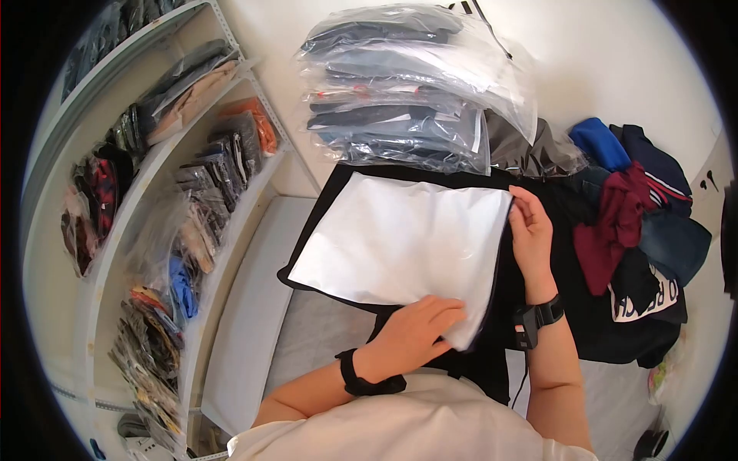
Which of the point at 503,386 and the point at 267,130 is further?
the point at 267,130

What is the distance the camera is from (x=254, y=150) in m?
0.788

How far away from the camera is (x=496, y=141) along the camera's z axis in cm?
50.8

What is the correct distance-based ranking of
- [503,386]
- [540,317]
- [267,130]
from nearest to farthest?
[540,317] < [503,386] < [267,130]

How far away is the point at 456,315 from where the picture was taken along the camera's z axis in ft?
0.928

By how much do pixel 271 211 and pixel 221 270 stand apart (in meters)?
0.749

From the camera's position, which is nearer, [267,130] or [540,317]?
[540,317]

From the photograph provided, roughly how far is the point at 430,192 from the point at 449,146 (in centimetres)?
11.8

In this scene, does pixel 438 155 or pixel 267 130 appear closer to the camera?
pixel 438 155

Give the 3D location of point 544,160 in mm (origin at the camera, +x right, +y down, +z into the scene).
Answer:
(387, -189, 440)

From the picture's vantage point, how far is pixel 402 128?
1.371 ft

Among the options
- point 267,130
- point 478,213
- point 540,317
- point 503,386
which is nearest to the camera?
point 540,317

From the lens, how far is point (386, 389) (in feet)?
0.928

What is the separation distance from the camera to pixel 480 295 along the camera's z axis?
30.7 centimetres

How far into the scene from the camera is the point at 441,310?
287 millimetres

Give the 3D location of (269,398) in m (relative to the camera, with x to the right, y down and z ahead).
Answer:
(-0.180, 0.256, 0.286)

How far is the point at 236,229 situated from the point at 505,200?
0.834m

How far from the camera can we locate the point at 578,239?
382 mm

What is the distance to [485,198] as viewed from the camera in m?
0.343

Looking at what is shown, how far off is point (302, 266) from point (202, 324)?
0.506m

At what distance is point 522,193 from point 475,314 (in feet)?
0.625

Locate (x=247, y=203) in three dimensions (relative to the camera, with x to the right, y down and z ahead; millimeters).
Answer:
(-514, -139, 797)

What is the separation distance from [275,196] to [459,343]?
1439mm
